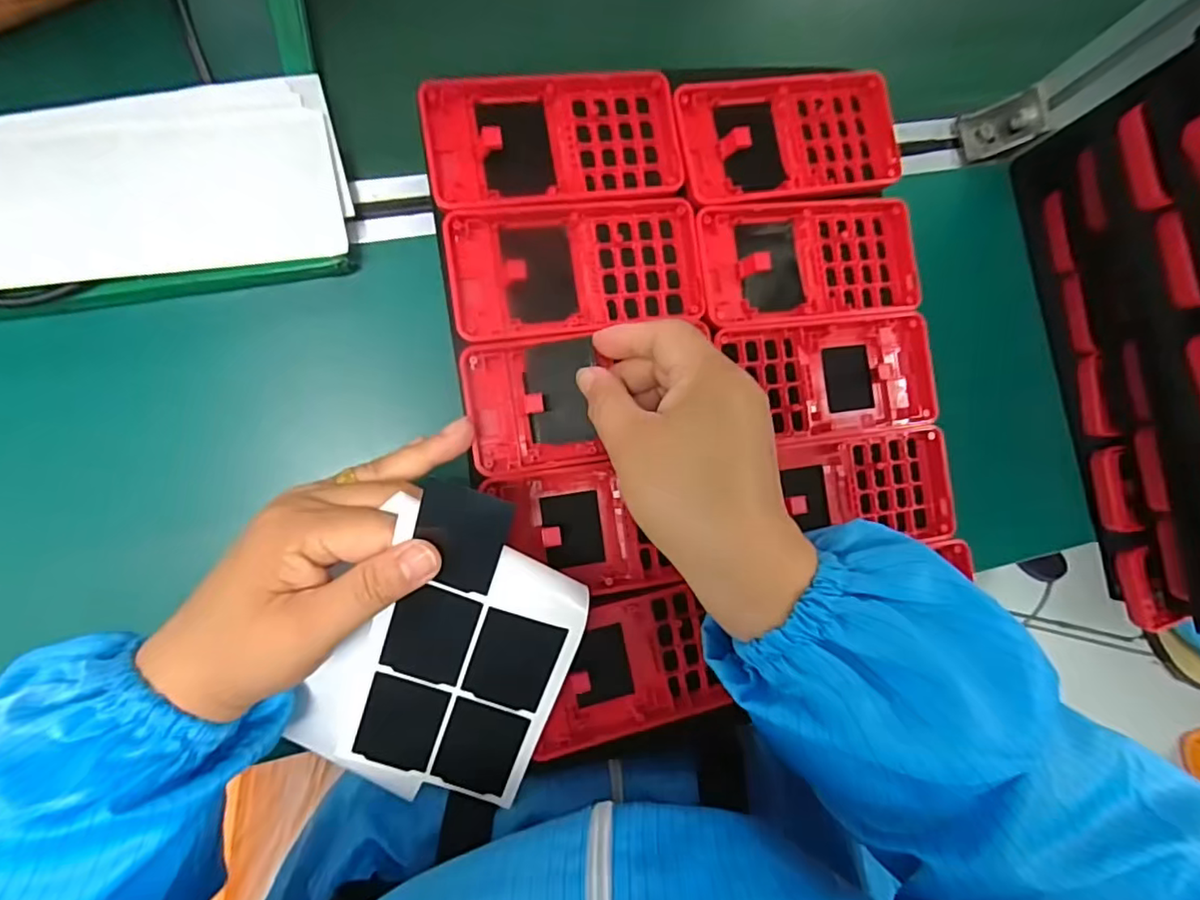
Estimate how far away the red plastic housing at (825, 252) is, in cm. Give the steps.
Endpoints: (700, 267), (914, 248)
True size ≈ 11.3 cm
Apparent size = sqrt((914 - 700)^2 + (267 - 248)^2) = 215 px
Focal length ≈ 580 px
Distance from the camera = focal length * true size / apparent size = 580 * 11.3 / 215 = 30.5 cm
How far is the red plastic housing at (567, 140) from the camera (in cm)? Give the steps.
Endpoints: (423, 146), (676, 131)
True size ≈ 12.4 cm
Apparent size = sqrt((676 - 423)^2 + (146 - 131)^2) = 253 px
Distance from the camera = focal length * true size / apparent size = 580 * 12.4 / 253 = 28.4 cm
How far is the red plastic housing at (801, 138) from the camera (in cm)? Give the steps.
Endpoints: (680, 142), (893, 126)
True size ≈ 11.4 cm
Apparent size = sqrt((893 - 680)^2 + (142 - 126)^2) = 214 px
Distance from the camera = focal length * true size / apparent size = 580 * 11.4 / 214 = 30.9 cm
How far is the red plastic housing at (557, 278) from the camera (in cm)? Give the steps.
Endpoints: (447, 280), (696, 254)
True size ≈ 12.3 cm
Apparent size = sqrt((696 - 447)^2 + (280 - 254)^2) = 250 px
Distance from the camera = focal length * true size / apparent size = 580 * 12.3 / 250 = 28.5 cm
